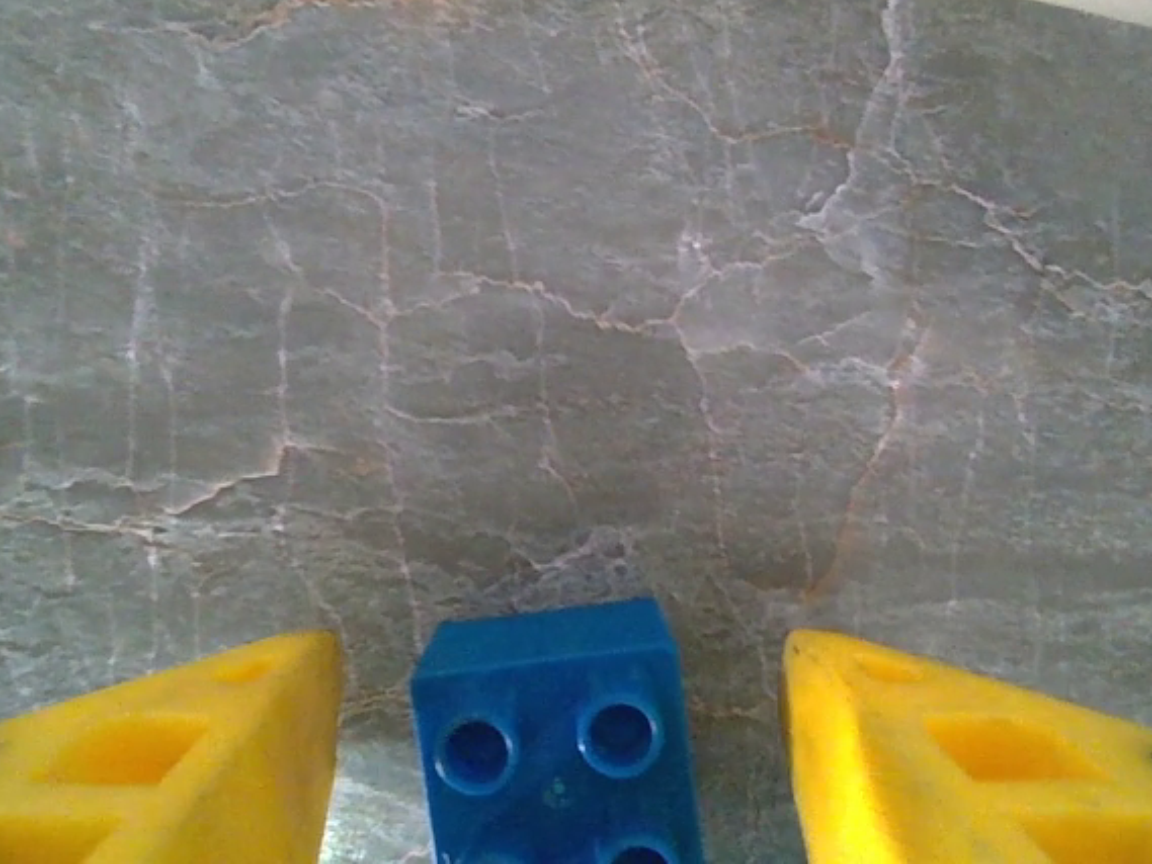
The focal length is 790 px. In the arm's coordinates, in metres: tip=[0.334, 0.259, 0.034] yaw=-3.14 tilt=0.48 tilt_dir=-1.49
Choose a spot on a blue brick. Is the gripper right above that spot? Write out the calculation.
Blue brick: at (557, 733)
Where the gripper would land: (562, 669)
Error right in the image ≈ 0.000 m
Error up in the image ≈ -0.006 m
Image right, in the arm's axes = (cos(yaw), sin(yaw)) = (cos(-3.14), sin(-3.14)) = (-1.000, -0.002)
Image up, in the arm's axes = (-sin(yaw), cos(yaw)) = (0.002, -1.000)
Move = error right * image right + error up * image up = 0.000 * (-1.000, -0.002) + (-0.006) * (0.002, -1.000) = (0.000, 0.006) m
Target = tip + move = (0.334, 0.259) + (0.000, 0.006) = (0.334, 0.265) m
Length of the move = sqrt(0.000^2 + 0.006^2) = 0.006 m
Lined up (within 0.02 m)? 0.006 < 0.02, so yes
